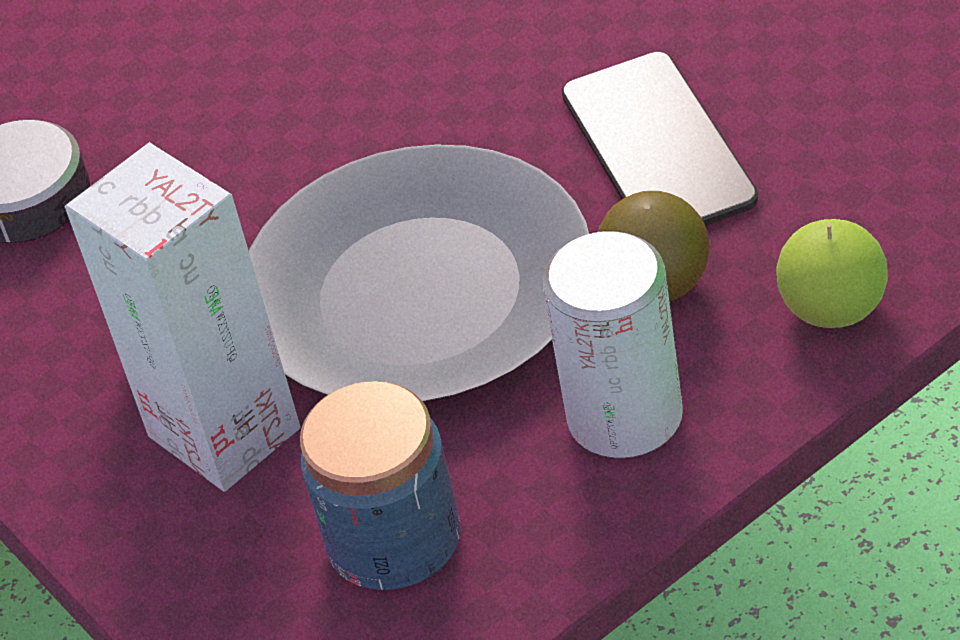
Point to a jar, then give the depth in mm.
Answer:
[379, 485], 1329 mm

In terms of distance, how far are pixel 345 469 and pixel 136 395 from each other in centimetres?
18.9

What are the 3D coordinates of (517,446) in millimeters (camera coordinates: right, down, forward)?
(21, 72, 1453)

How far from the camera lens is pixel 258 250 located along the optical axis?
5.117 ft

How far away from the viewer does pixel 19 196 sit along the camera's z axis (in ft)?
5.261

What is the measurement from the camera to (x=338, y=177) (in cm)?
159.4

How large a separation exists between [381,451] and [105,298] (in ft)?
0.610

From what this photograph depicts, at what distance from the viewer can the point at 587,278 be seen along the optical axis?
1.365 meters

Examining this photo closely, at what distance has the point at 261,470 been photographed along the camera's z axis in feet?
4.814

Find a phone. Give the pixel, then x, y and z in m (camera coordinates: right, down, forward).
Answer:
(658,136), at (0.112, -0.115, 1.598)

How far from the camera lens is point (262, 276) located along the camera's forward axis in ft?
5.080

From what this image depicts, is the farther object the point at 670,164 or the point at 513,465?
the point at 670,164

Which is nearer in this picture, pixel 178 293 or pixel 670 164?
pixel 178 293

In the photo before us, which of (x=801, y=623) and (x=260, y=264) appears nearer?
(x=260, y=264)

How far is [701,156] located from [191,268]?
37.7 centimetres

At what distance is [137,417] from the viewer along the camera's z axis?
4.951ft

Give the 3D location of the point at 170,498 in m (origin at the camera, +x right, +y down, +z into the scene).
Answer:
(-0.177, 0.102, 1.463)

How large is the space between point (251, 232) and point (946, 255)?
430mm

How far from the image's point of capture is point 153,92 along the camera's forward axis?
1.708 m
